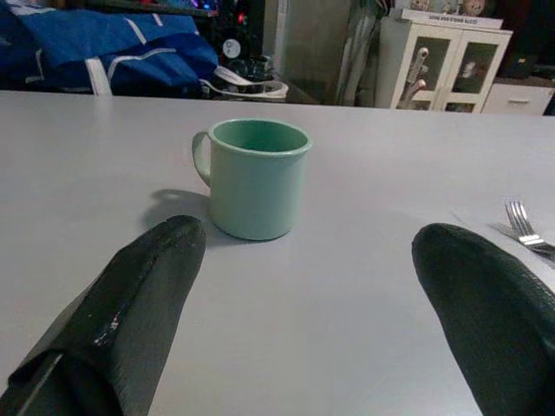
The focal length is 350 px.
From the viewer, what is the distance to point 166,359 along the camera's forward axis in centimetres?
7.9

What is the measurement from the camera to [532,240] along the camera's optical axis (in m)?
0.316

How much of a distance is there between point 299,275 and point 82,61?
0.567m

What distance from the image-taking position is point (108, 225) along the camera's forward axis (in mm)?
278

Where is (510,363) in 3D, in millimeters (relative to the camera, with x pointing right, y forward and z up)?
(43, 66, -30)

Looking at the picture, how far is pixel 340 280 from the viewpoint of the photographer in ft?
0.820

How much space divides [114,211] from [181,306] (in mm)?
235

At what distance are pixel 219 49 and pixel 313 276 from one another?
850 mm

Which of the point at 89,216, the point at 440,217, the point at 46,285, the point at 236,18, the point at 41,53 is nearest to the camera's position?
the point at 46,285

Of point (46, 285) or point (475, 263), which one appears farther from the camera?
point (46, 285)

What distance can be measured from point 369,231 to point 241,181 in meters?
0.123

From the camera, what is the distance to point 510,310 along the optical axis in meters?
0.066

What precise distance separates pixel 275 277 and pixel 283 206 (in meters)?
0.060

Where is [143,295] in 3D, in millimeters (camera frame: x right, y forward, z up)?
(-26, 66, -17)

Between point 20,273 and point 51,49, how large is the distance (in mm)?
502

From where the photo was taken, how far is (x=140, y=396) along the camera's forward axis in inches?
2.62

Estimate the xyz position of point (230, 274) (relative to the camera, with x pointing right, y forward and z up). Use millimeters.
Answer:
(-36, 245, -47)

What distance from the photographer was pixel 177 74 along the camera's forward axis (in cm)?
68.2

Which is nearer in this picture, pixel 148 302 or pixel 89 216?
pixel 148 302

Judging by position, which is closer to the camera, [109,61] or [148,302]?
[148,302]

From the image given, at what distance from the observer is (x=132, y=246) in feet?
0.251

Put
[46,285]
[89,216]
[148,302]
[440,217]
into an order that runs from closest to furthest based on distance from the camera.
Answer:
[148,302]
[46,285]
[89,216]
[440,217]

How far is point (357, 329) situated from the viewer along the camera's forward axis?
211 millimetres
